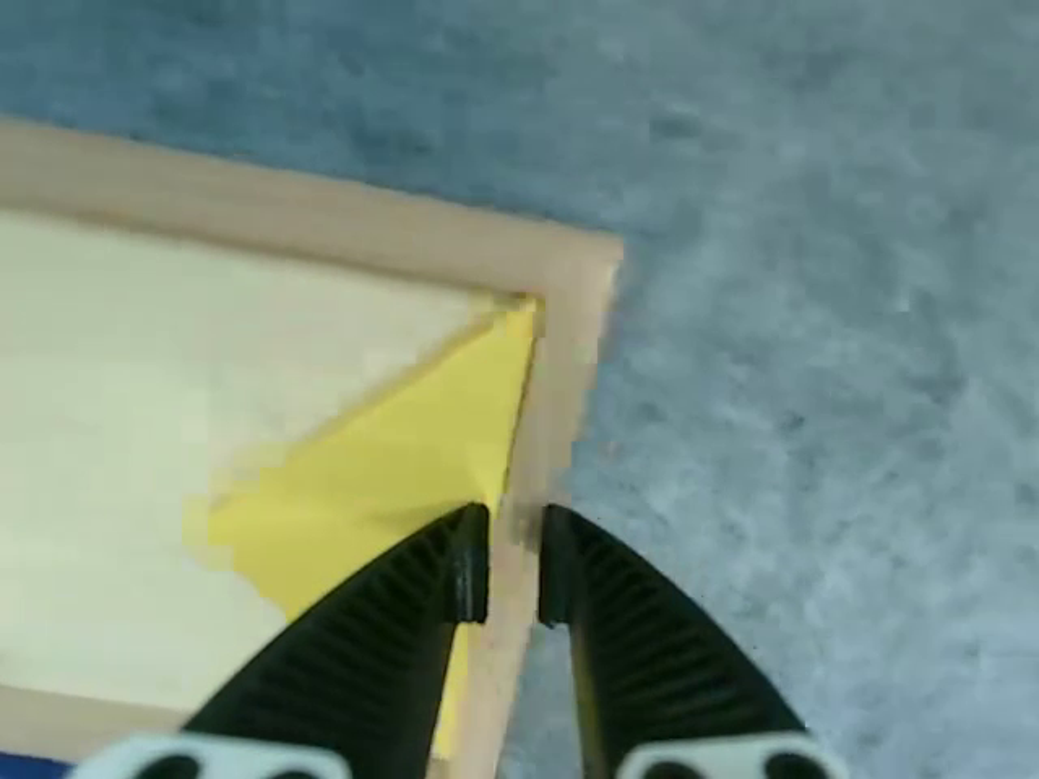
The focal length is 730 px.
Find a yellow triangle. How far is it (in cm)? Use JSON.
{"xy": [424, 450], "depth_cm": 11.5}
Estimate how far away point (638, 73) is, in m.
0.096
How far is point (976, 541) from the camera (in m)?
0.125
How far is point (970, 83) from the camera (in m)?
0.095
